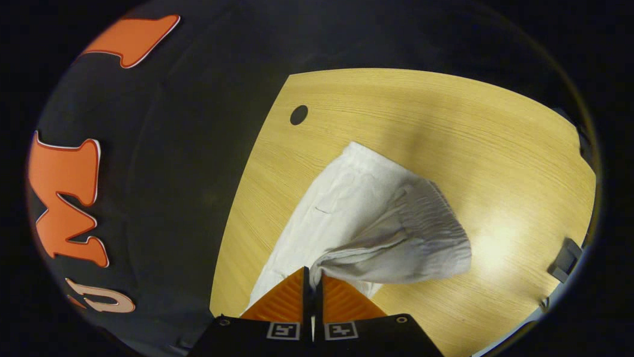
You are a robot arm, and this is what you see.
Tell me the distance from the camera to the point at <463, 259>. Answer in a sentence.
I'd estimate 14.5 cm.

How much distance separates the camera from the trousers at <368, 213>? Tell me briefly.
Maybe 25.4 cm.

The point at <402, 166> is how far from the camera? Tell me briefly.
24.7 cm or so.

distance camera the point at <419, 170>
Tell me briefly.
Depth: 23.4 cm.

